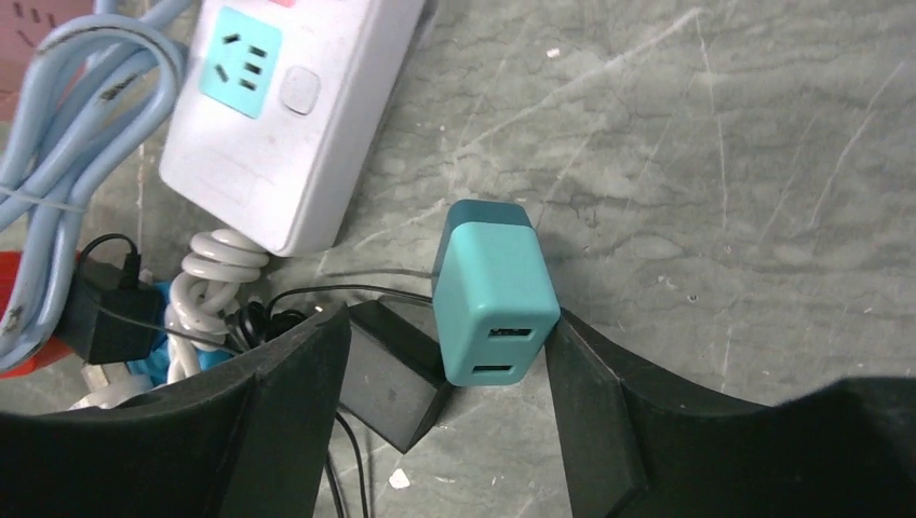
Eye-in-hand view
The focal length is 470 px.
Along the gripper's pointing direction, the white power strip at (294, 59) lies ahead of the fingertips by 80 mm.
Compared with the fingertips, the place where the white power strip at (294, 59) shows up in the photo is higher.
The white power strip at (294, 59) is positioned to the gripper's left.
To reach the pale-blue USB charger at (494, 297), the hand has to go right.
